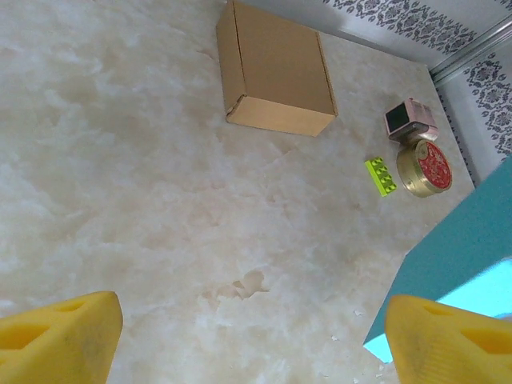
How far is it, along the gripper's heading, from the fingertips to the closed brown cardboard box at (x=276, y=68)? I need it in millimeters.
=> 375
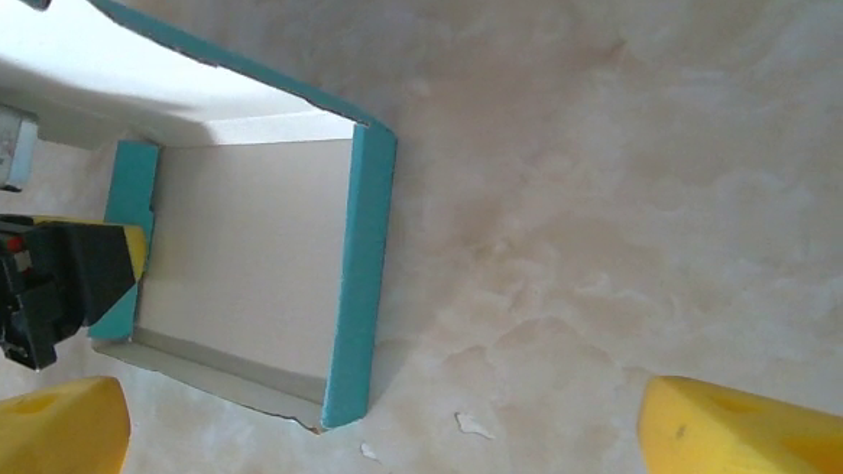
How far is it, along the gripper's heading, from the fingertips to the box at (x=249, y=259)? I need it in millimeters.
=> 198
